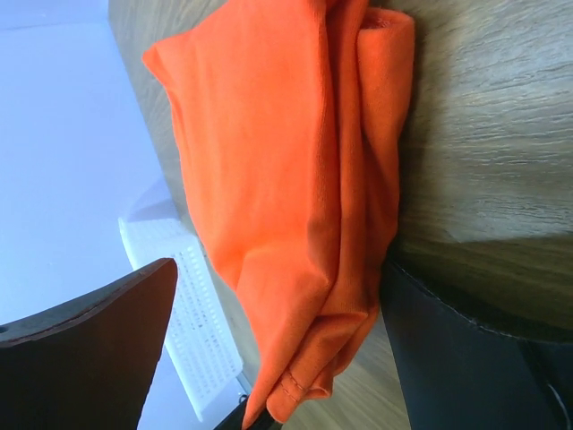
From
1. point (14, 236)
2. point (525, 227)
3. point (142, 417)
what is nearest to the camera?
point (525, 227)

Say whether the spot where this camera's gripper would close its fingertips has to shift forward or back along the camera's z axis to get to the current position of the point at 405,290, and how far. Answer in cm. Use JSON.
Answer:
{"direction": "back", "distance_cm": 3.5}

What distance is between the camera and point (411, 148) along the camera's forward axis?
0.365ft

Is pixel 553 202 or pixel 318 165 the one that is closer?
pixel 553 202

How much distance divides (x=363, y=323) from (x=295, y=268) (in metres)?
0.034

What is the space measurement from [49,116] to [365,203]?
2.379 feet

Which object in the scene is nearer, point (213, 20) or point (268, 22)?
point (268, 22)

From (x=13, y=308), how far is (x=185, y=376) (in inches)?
13.87

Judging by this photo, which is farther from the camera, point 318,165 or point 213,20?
point 213,20

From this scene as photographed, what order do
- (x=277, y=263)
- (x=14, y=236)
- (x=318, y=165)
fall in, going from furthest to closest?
1. (x=14, y=236)
2. (x=277, y=263)
3. (x=318, y=165)

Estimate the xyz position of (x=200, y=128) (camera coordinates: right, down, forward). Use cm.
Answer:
(-5.1, -5.1, 20.4)

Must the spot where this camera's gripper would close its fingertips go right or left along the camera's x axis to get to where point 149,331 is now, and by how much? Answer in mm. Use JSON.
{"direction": "left", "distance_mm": 42}

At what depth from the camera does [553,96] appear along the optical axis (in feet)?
0.236

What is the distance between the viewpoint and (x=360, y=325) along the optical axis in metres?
0.136

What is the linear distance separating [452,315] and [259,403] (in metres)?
0.113

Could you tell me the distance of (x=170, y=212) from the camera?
2.430 feet

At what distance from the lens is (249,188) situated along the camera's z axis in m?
0.167

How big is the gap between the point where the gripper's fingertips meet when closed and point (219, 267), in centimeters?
9.4

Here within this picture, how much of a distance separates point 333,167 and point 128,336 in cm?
8.0

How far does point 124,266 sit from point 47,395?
0.737 m

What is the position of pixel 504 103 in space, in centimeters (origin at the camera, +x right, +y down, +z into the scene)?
(5.0, -2.6, 8.1)

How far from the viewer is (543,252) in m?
0.085

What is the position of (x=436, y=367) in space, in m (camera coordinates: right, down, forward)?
(0.038, 0.039, 0.090)

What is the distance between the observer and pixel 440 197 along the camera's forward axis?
0.108 m

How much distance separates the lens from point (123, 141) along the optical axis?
702 millimetres

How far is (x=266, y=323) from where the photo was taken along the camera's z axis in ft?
0.573

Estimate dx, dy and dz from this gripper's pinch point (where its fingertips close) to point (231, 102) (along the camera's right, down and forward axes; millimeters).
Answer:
(-20, -71, 9)
